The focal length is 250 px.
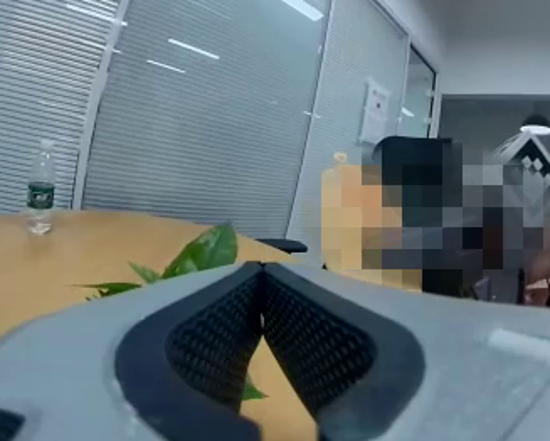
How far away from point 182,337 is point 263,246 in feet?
2.619

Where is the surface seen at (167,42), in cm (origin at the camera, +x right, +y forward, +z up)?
(-43.5, 78.2, 67.9)

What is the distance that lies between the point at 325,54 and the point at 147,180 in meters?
1.213

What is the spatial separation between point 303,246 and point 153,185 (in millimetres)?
661

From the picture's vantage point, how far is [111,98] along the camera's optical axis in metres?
0.756

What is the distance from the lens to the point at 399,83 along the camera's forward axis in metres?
1.849

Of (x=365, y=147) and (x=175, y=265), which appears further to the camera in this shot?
(x=365, y=147)

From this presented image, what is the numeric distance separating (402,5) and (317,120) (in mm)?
1616

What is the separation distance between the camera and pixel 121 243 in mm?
625

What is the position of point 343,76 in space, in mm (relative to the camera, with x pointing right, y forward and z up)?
(461, 1415, 896)

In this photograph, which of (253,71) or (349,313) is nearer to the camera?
(349,313)

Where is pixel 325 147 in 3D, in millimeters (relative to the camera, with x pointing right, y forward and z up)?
(316, 1504, 439)

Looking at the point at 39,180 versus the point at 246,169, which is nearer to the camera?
the point at 39,180

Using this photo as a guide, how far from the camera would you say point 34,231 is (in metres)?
0.495

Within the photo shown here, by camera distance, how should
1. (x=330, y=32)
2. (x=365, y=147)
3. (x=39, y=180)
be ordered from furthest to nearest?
(x=365, y=147) > (x=330, y=32) > (x=39, y=180)

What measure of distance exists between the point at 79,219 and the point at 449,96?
353.5 centimetres

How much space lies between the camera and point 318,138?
1.449 m

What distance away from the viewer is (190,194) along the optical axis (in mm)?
1096

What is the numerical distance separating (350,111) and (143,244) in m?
1.471

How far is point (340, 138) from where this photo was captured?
5.143ft

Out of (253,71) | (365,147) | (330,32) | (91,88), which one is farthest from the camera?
(365,147)

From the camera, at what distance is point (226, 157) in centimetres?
113.5

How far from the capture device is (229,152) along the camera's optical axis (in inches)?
44.70
